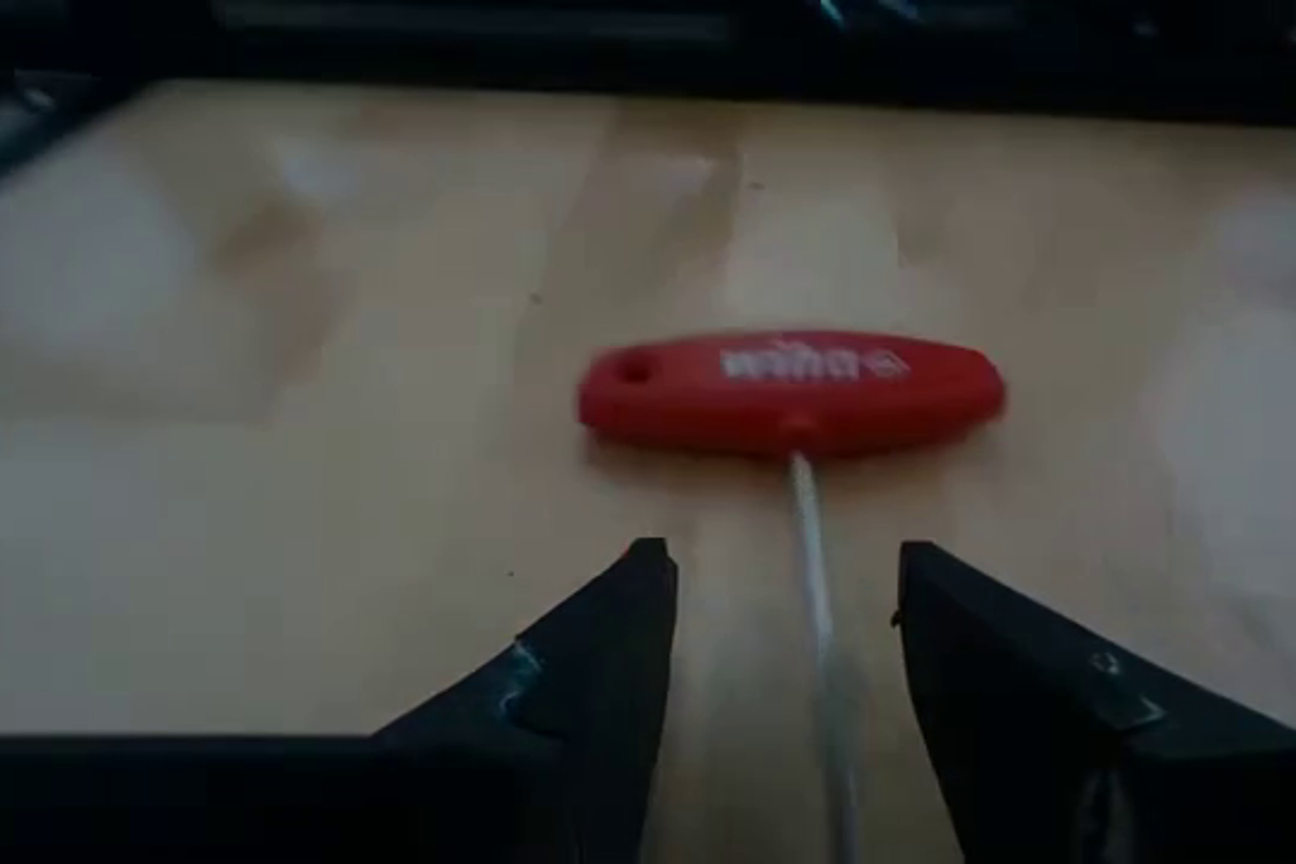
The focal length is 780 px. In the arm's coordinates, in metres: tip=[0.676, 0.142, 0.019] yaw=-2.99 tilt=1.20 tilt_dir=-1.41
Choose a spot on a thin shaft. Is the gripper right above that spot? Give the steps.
Thin shaft: pixel (836, 742)
Spot straight below the gripper: (783, 631)
Error right in the picture ≈ 0.006 m
Error up in the picture ≈ -0.018 m
Picture right, in the arm's axes = (cos(yaw), sin(yaw)) = (cos(-2.99), sin(-2.99)) = (-0.989, -0.151)
Picture up, in the arm's axes = (-sin(yaw), cos(yaw)) = (0.151, -0.989)
Move = error right · picture right + error up · picture up = 0.006 · (-0.989, -0.151) + (-0.018) · (0.151, -0.989) = (-0.009, 0.017) m
Goal = tip + move = (0.676, 0.142) + (-0.009, 0.017) = (0.667, 0.159) m
Length of the move = √((-0.009)² + 0.017²) = 0.019 m
Lined up (within 0.02 m)? 0.019 < 0.02, so yes
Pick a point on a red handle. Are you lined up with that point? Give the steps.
Red handle: pixel (814, 392)
Spot straight below the gripper: (783, 631)
Error right in the picture ≈ 0.007 m
Error up in the picture ≈ 0.039 m
Picture right, in the arm's axes = (cos(yaw), sin(yaw)) = (cos(-2.99), sin(-2.99)) = (-0.989, -0.151)
Picture up, in the arm's axes = (-sin(yaw), cos(yaw)) = (0.151, -0.989)
Move = error right · picture right + error up · picture up = 0.007 · (-0.989, -0.151) + 0.039 · (0.151, -0.989) = (-0.001, -0.040) m
Goal = tip + move = (0.676, 0.142) + (-0.001, -0.040) = (0.675, 0.102) m
Length of the move = √((-0.001)² + (-0.040)²) = 0.040 m
Lined up (within 0.02 m)? 0.040 ≥ 0.02, so no
